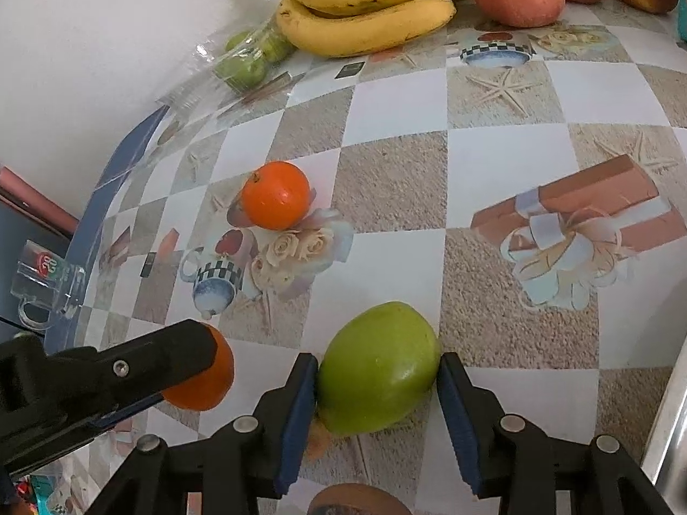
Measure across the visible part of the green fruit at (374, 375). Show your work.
Physical span ≈ 3.9 cm
Endpoints: (335, 336), (411, 412)
Span in pixels = √((411 - 335)² + (412 - 336)²) = 107 px
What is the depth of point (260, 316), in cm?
17.6
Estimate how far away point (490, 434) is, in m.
0.072
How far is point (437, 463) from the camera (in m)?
0.114
